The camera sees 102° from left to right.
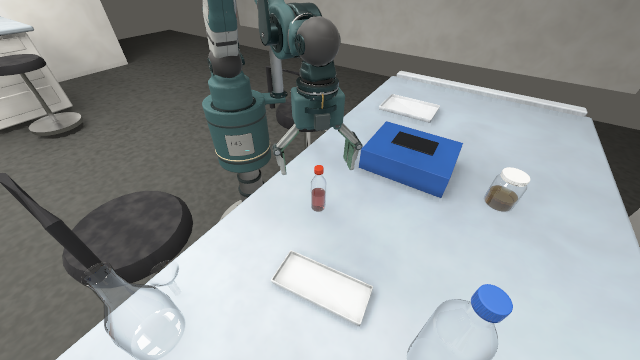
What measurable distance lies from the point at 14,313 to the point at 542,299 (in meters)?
2.360

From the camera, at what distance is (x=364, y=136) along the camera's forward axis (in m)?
1.217

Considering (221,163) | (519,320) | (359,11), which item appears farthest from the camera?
(359,11)

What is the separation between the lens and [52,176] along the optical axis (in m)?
2.245

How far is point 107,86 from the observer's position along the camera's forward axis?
372.6 cm

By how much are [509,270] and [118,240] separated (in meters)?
1.249

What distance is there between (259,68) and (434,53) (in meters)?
3.274

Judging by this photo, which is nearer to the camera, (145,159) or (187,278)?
(187,278)

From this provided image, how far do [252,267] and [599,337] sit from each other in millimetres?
828

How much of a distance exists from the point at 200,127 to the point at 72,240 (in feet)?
8.066

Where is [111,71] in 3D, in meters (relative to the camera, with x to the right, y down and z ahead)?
(-3.342, -1.739, 4.182)

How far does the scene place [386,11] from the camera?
4975mm

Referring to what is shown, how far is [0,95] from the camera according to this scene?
261.0 cm

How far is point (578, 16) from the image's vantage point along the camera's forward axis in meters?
3.737

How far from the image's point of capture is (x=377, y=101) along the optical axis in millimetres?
1510

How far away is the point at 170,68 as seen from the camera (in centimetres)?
433.7

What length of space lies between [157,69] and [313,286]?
16.259 feet

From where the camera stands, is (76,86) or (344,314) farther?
(76,86)

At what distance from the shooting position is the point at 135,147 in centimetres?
259.5

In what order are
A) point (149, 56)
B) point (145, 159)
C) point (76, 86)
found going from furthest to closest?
1. point (149, 56)
2. point (76, 86)
3. point (145, 159)

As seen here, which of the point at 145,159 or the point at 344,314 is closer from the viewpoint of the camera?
the point at 344,314

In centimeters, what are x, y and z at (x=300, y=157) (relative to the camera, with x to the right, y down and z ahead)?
(-8.1, -9.3, 108.3)

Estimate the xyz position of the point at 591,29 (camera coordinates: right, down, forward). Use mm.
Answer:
(3892, -2157, 3740)
